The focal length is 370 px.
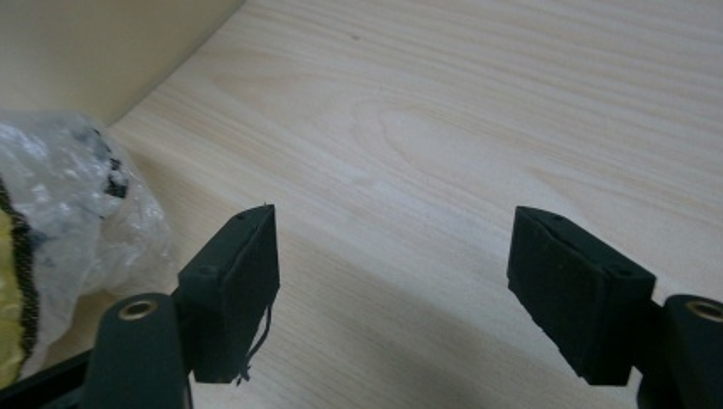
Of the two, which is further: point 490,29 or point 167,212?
point 490,29

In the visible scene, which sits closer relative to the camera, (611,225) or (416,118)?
(611,225)

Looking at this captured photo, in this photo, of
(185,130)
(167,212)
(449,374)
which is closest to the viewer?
(449,374)

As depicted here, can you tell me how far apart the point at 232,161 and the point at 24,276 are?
0.273ft

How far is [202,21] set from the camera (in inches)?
7.63

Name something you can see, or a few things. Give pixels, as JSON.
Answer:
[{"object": "crinkled clear bag", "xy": [58, 222]}]

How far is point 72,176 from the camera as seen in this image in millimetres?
114

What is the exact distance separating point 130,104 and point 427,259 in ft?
0.523

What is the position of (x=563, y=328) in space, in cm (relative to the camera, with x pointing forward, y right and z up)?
(7.7, 4.2, -2.6)

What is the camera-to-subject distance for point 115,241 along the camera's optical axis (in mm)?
119

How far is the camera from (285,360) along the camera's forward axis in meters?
0.124

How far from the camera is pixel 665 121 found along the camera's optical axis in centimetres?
15.8

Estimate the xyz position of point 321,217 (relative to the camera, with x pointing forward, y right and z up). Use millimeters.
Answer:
(147, -16, -5)

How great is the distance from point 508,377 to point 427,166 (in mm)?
83

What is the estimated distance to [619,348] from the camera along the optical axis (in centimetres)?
6.8

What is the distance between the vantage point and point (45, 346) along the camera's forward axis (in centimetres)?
10.1

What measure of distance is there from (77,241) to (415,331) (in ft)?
0.355

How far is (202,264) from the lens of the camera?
6.9cm
